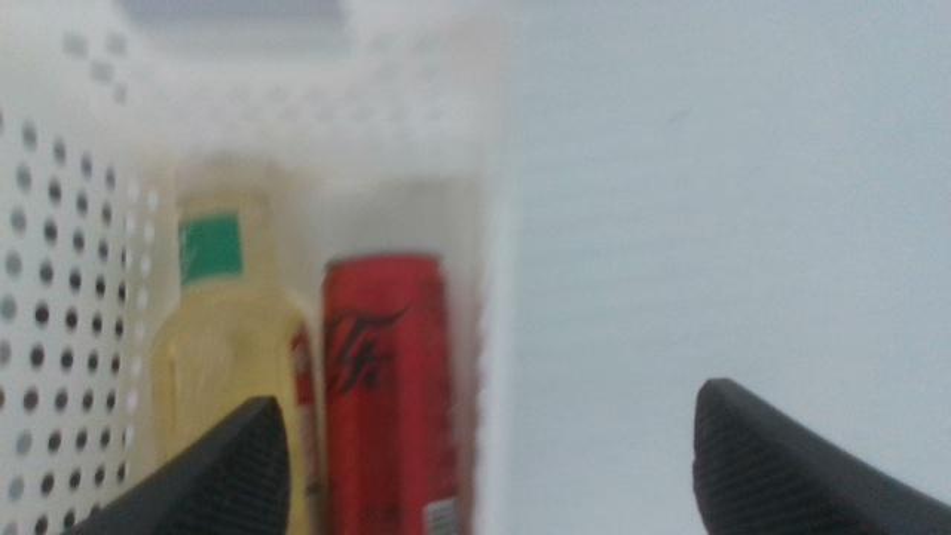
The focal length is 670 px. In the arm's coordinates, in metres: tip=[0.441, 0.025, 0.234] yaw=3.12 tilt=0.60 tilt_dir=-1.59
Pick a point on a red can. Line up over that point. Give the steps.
Red can: at (391, 448)
Spot straight below the gripper: (490, 433)
Gap right in the image: about -0.037 m
Gap up in the image: about -0.004 m
Image right, in the arm's axes = (cos(yaw), sin(yaw)) = (cos(3.12), sin(3.12)) = (-1.000, 0.022)
Image up, in the arm's axes = (-sin(yaw), cos(yaw)) = (-0.022, -1.000)
Move = gap right * image right + gap up * image up = -0.037 * (-1.000, 0.022) + (-0.004) * (-0.022, -1.000) = (0.037, 0.003) m
New position = tip + move = (0.441, 0.025) + (0.037, 0.003) = (0.478, 0.028) m
Distance to move = sqrt(0.037^2 + 0.003^2) = 0.037 m
Lined up already (within 0.02 m)? 0.037 >= 0.02, so no
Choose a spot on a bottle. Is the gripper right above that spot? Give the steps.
Bottle: at (232, 347)
Spot straight below the gripper: (490, 433)
Gap right in the image: about -0.093 m
Gap up in the image: about 0.034 m
Image right, in the arm's axes = (cos(yaw), sin(yaw)) = (cos(3.12), sin(3.12)) = (-1.000, 0.022)
Image up, in the arm's axes = (-sin(yaw), cos(yaw)) = (-0.022, -1.000)
Move = gap right * image right + gap up * image up = -0.093 * (-1.000, 0.022) + 0.034 * (-0.022, -1.000) = (0.092, -0.036) m
New position = tip + move = (0.441, 0.025) + (0.092, -0.036) = (0.533, -0.011) m
Distance to move = sqrt(0.092^2 + (-0.036)^2) = 0.099 m
Lined up (within 0.02 m)? 0.099 >= 0.02, so no
